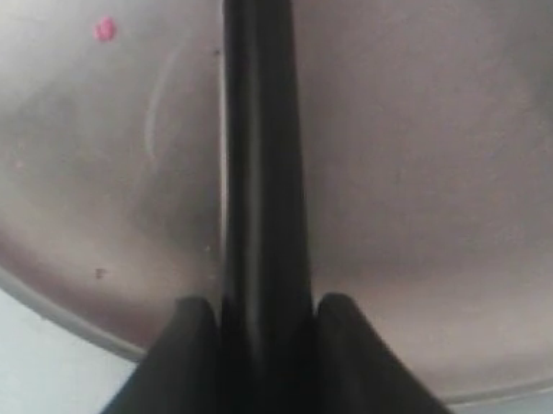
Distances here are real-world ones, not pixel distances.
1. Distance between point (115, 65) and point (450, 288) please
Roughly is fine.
10 cm.
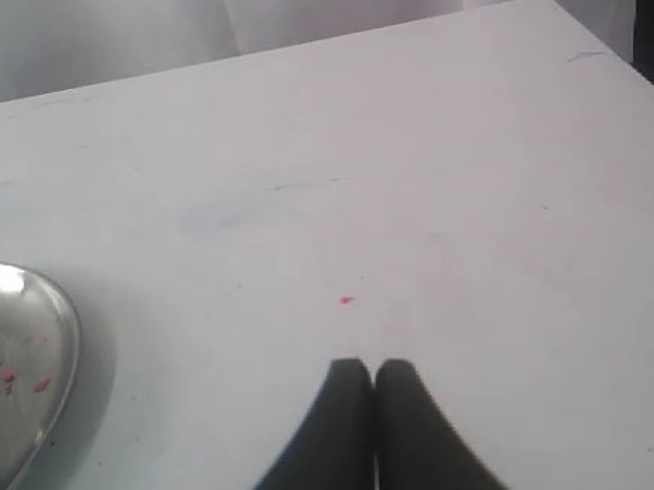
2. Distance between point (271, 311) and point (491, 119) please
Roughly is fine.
24 cm.
